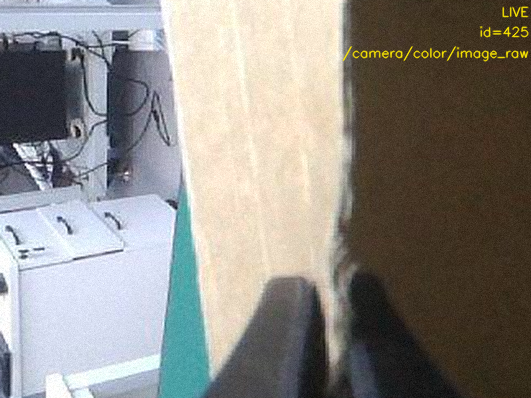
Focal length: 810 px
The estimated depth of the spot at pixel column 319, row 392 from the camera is 0.11 m.
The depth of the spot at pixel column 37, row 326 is 3.17 m.
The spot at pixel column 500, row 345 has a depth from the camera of 0.20 m.
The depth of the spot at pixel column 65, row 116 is 4.55 m.
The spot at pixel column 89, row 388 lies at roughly 2.58 m from the camera.
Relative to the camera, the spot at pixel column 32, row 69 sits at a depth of 4.39 m.
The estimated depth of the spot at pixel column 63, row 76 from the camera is 4.51 m.
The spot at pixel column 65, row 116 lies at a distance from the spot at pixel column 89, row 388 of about 2.29 m.
